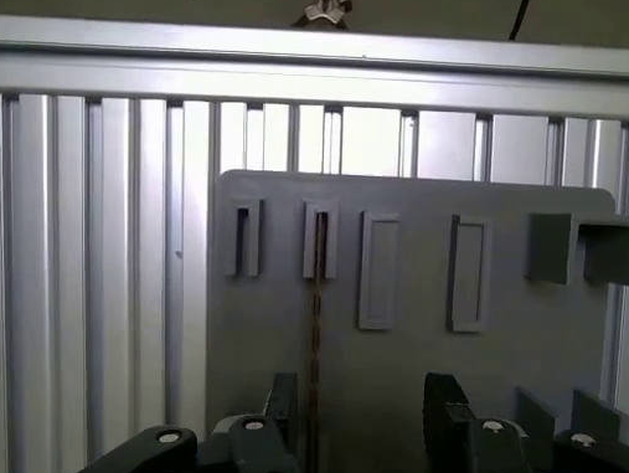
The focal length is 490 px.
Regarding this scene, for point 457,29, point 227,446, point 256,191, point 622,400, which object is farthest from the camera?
point 457,29

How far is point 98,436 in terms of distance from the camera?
251 mm

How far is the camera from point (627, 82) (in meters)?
0.26

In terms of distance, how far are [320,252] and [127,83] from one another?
127mm

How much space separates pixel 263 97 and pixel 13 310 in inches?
6.54

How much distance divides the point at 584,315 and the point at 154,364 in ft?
0.74

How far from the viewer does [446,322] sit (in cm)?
24.9

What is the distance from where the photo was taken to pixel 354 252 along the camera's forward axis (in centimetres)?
24.4

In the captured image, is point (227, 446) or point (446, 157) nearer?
point (227, 446)

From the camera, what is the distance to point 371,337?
24.7 cm

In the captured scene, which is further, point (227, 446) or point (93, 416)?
point (93, 416)

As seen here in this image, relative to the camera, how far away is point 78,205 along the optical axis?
0.25 meters

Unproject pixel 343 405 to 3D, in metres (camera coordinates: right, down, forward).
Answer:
(0.015, 0.087, 0.248)

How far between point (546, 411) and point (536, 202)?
0.337ft

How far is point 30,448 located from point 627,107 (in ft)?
1.18

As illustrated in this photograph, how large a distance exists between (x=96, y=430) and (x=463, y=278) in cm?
20.4

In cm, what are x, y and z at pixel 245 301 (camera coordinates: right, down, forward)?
(-3.5, 3.2, 24.5)

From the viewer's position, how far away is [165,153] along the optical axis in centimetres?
24.8

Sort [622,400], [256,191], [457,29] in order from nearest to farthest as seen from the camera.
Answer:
1. [256,191]
2. [622,400]
3. [457,29]

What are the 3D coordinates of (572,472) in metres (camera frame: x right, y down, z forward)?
(0.055, 0.050, 0.100)

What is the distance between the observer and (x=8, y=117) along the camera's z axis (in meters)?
0.25

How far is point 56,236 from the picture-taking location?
0.25 metres
